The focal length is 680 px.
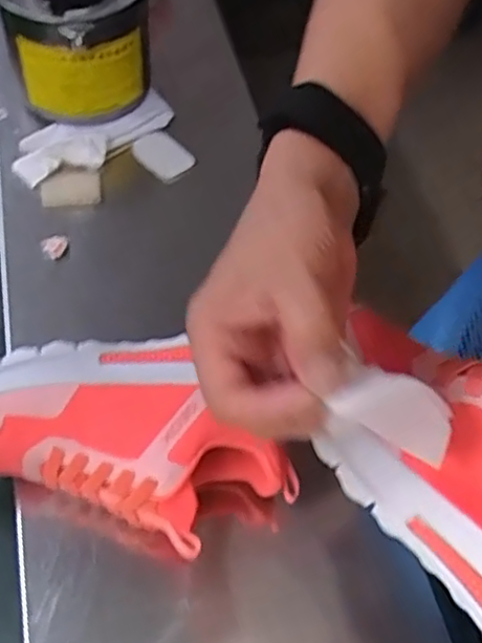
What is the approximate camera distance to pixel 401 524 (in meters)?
0.30

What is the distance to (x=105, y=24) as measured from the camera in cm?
61.7

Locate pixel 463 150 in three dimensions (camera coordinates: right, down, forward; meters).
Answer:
(0.218, -0.166, 0.691)

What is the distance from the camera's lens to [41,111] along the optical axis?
0.68m

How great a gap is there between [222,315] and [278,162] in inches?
3.16

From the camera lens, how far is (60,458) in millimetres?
419

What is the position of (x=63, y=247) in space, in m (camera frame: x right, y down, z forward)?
(-0.156, -0.064, 0.593)

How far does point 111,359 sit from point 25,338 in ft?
0.48

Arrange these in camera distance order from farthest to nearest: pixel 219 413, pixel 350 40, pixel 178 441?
pixel 178 441, pixel 350 40, pixel 219 413

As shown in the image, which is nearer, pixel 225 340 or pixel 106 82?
pixel 225 340

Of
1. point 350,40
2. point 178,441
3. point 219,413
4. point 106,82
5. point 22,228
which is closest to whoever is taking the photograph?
point 219,413

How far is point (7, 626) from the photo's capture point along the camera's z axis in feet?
1.44

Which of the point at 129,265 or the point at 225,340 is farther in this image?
the point at 129,265

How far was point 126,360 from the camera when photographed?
43.7cm

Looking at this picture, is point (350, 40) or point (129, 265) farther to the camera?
point (129, 265)

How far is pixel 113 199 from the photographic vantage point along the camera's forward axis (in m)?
0.64

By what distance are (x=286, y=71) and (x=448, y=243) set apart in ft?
4.26

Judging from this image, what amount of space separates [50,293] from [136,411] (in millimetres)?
196

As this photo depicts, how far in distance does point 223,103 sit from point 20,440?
510mm

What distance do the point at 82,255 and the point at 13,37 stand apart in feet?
0.69

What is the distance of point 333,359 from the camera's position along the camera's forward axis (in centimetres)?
24.7

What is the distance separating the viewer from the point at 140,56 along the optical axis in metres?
0.66

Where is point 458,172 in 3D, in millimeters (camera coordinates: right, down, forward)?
(216, -146, 697)
